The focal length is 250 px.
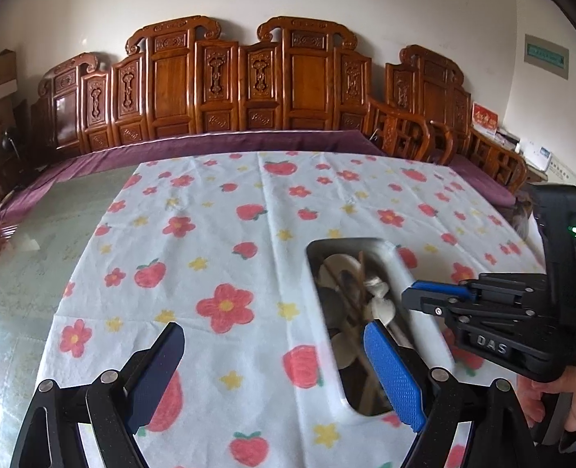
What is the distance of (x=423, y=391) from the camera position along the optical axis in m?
0.063

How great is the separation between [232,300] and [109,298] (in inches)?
6.94

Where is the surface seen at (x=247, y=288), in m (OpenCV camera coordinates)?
(-0.050, 0.068, 0.307)

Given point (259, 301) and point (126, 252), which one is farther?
point (126, 252)

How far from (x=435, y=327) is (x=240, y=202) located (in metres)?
0.373

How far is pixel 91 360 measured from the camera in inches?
7.78

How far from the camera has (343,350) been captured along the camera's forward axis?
0.229 metres

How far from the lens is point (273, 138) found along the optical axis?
1.079 m

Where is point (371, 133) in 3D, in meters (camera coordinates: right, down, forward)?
(0.444, -0.539, 1.209)

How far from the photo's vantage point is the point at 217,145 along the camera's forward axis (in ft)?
3.253

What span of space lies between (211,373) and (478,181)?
1314mm

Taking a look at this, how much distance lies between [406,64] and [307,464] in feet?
5.530

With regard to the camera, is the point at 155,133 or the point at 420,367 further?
the point at 155,133

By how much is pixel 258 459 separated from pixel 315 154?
0.675 meters

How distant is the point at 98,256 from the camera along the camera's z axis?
1.069 feet

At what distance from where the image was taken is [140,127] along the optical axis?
1078 millimetres

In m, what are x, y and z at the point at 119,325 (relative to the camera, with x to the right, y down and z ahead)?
(-0.206, 0.108, 0.243)

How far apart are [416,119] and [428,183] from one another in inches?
14.64

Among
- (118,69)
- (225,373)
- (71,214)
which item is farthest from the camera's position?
(118,69)

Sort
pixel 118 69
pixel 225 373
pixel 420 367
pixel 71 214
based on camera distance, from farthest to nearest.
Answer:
pixel 118 69, pixel 71 214, pixel 225 373, pixel 420 367

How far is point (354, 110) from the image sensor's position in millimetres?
1212

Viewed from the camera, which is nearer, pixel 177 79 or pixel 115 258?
pixel 115 258

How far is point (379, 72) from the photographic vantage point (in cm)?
116.2
